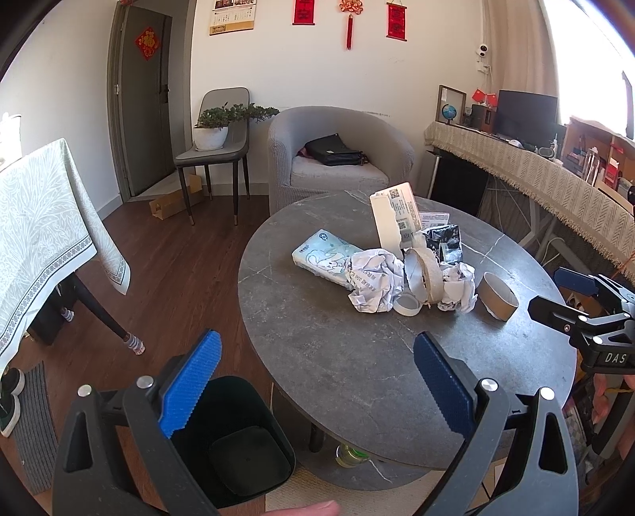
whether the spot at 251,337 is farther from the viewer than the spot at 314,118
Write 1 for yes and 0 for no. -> 0
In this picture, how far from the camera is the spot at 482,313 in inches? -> 8.5 inches
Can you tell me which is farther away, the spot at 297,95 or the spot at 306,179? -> The spot at 297,95
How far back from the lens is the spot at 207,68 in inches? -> 45.3 inches
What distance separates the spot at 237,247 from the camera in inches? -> 47.3 inches
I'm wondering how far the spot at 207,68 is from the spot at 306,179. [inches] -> 46.7 inches
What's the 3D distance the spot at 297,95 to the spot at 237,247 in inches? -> 42.1 inches
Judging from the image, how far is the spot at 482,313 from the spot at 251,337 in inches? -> 9.2 inches
